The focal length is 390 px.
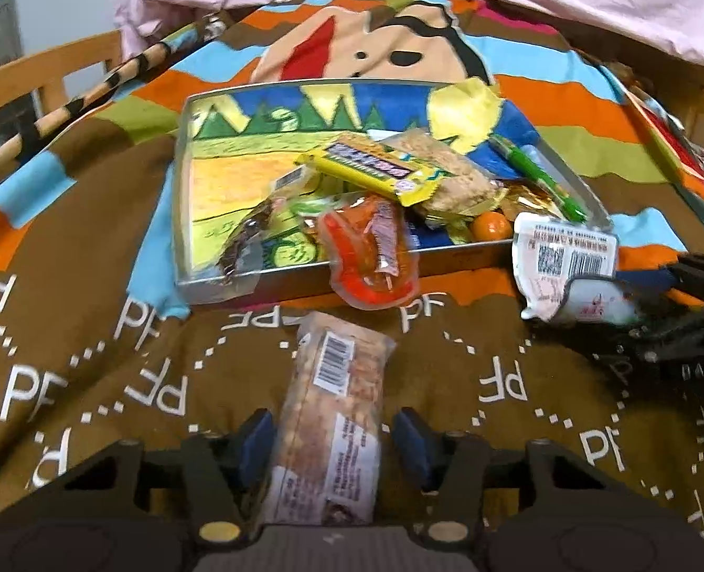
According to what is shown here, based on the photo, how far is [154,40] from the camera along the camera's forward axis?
54.8cm

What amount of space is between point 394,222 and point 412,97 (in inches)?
9.71

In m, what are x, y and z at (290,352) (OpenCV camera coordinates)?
(-0.031, 0.033, 0.191)

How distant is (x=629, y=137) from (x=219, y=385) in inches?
22.14

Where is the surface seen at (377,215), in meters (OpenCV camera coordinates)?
(0.015, -0.043, 0.231)

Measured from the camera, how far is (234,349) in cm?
19.1

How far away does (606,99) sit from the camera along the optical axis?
1.403 ft

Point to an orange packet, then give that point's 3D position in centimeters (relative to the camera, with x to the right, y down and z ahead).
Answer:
(374,254), at (1.2, -1.7, 21.3)

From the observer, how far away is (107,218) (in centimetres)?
20.4

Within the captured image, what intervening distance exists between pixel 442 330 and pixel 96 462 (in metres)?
0.179

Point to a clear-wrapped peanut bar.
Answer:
(337, 380)

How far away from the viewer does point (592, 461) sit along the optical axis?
0.474 feet

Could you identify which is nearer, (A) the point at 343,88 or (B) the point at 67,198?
(B) the point at 67,198

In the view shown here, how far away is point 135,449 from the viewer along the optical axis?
79 millimetres

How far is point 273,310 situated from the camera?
21.7 centimetres

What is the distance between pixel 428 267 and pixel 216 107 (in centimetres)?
27.4

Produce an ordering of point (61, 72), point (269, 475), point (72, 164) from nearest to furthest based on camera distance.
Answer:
point (269, 475)
point (72, 164)
point (61, 72)

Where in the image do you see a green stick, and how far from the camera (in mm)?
(535, 176), 343 mm

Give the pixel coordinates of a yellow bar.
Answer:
[368,170]

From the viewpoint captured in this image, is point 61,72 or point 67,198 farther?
point 61,72

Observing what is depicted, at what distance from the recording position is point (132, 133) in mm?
283
